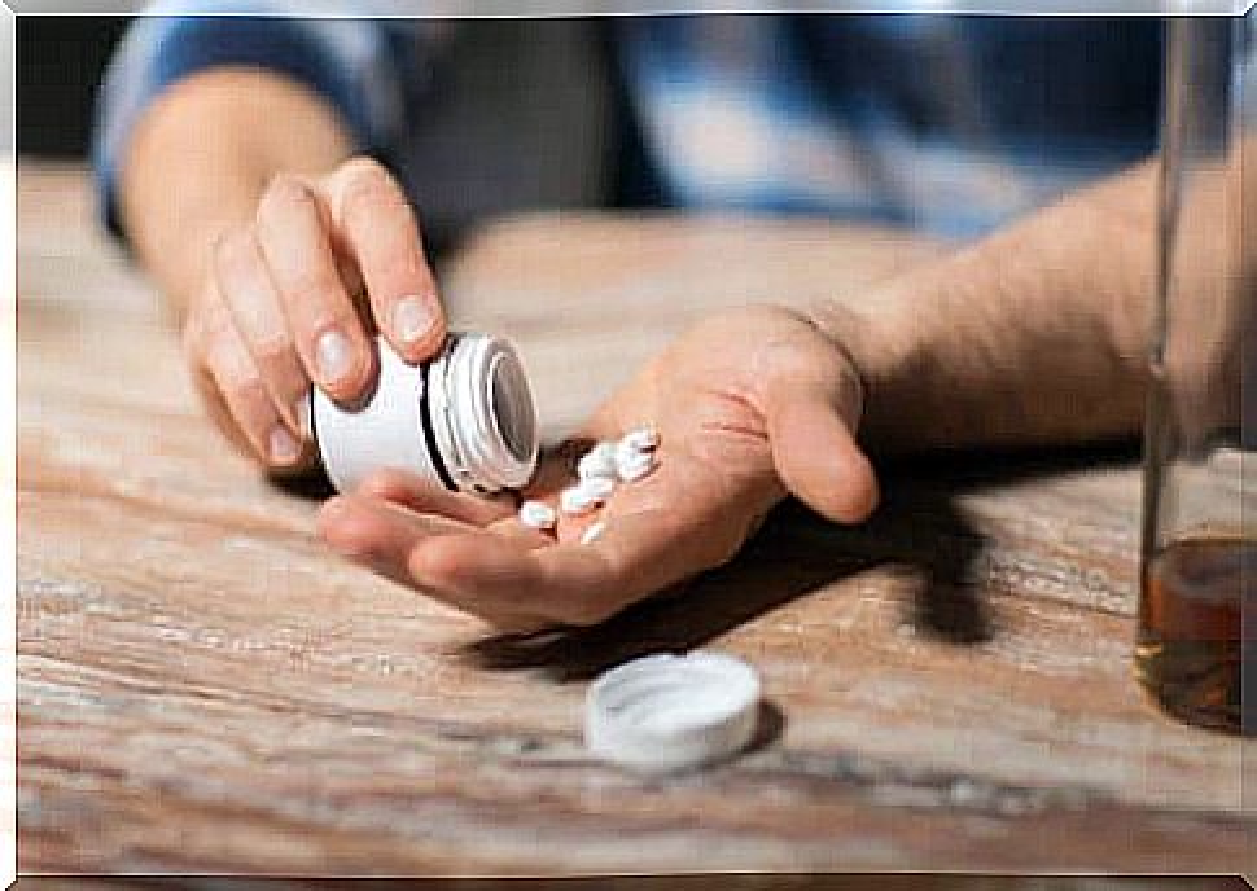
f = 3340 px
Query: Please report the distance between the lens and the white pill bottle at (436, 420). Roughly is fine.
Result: Approximately 93 centimetres
